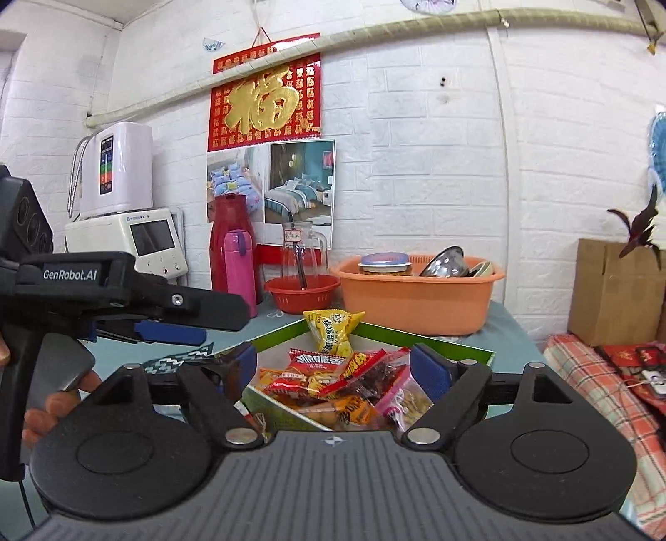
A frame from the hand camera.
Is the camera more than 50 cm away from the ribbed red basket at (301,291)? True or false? True.
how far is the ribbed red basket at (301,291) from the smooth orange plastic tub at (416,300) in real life 24.8 cm.
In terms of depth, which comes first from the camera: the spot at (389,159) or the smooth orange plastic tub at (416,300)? The smooth orange plastic tub at (416,300).
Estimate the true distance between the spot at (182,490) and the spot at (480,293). 51.8 cm.
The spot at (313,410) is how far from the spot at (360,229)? 57.3 cm.
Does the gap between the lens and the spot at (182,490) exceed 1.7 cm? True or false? True.
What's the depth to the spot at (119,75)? 87.1 cm.
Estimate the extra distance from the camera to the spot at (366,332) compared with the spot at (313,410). 18.9 cm.
